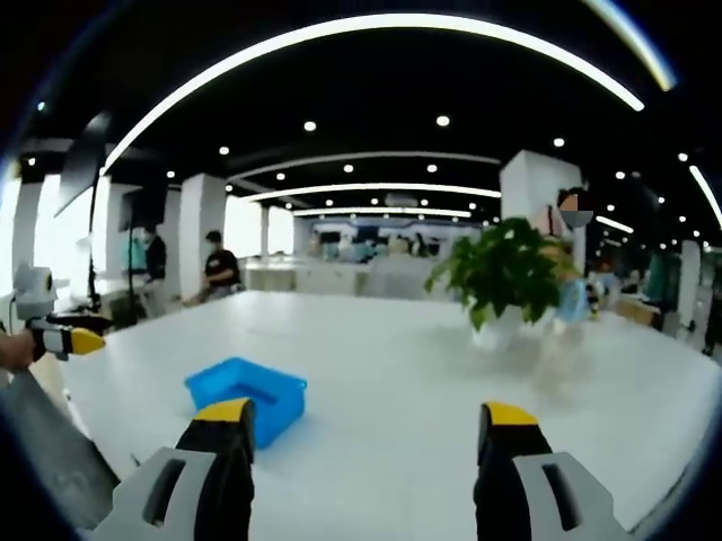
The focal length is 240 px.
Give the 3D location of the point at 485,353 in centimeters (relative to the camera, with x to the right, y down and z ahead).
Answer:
(31.3, 16.7, 54.8)

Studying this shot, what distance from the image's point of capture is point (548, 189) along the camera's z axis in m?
2.11

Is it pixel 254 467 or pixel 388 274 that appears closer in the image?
pixel 254 467

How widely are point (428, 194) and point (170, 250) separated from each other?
17.667 feet

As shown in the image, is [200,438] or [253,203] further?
[253,203]

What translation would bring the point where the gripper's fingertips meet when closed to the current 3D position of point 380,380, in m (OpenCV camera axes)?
(0.028, 0.116, 0.316)

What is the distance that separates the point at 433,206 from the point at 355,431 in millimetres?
5165

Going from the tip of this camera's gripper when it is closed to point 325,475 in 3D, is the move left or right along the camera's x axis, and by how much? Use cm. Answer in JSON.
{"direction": "left", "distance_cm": 4.8}

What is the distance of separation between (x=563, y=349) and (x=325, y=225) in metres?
5.25

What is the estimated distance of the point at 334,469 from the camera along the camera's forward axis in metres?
0.22

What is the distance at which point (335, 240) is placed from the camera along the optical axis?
526.7 cm

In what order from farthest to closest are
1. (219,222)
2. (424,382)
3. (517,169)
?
(219,222), (517,169), (424,382)

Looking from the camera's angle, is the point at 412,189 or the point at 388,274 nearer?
the point at 388,274

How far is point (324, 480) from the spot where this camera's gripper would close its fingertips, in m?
0.18

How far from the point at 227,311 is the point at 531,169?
3.31 m

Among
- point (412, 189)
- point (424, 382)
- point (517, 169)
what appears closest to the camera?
point (424, 382)

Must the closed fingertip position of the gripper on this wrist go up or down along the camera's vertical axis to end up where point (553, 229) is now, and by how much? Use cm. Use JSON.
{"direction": "up", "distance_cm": 40.0}

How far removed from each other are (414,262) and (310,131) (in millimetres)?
2489

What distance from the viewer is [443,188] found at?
14.683ft

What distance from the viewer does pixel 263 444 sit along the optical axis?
0.768 ft

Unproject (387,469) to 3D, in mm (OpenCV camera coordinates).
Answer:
(27, 213, 223)

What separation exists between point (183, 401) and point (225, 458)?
0.34 meters

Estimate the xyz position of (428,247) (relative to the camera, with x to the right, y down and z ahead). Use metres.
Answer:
(1.346, -0.876, 4.884)

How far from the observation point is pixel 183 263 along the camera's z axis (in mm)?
3446

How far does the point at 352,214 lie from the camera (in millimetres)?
5107

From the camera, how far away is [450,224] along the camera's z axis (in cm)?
471.3

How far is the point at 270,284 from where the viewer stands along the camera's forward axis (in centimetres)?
334.8
